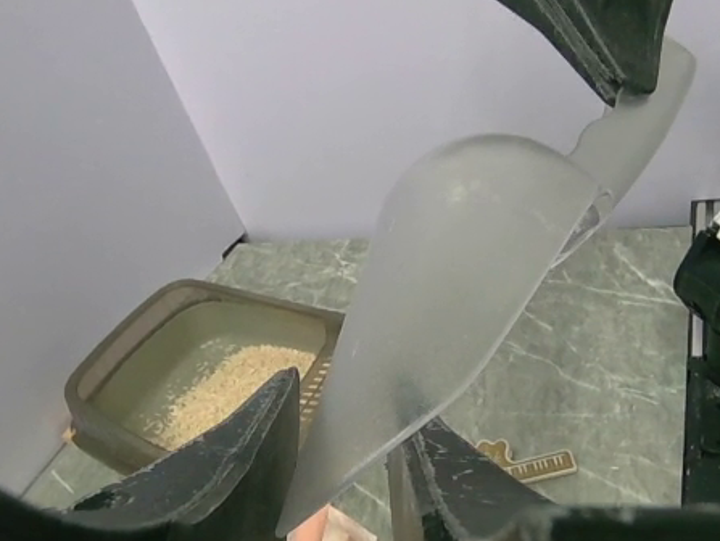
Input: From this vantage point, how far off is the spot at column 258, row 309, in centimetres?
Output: Around 80.0 cm.
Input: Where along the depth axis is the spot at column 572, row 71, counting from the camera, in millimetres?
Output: Depth: 744 mm.
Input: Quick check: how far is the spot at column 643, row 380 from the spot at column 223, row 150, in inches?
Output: About 28.3 in apart.
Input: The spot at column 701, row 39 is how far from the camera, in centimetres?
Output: I'd say 67.3 cm.
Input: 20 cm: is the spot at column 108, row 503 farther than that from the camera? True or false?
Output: False
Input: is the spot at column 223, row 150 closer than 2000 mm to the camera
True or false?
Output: True
